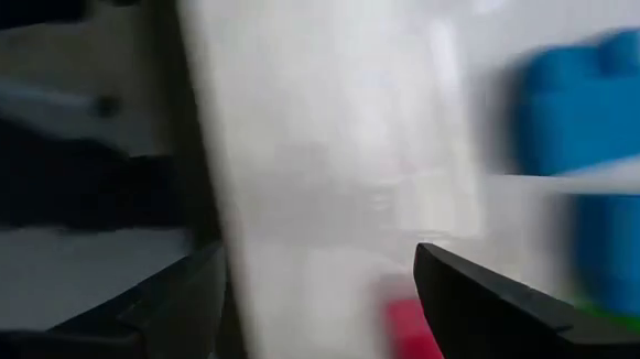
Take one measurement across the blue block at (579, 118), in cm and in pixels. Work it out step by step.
True span ≈ 5.4 cm
Opposite edges: (579, 46), (579, 167)
Span in pixels = 167 − 46 = 121 px
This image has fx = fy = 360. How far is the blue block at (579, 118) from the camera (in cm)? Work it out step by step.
Distance = focal length × true span / span in pixels = 360 × 5.4 / 121 = 16.1 cm
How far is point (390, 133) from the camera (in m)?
0.19
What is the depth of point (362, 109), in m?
0.19
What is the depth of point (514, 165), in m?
0.19
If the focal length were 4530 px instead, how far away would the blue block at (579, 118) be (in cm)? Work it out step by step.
Distance = focal length × true span / span in pixels = 4530 × 5.4 / 121 = 202.2 cm
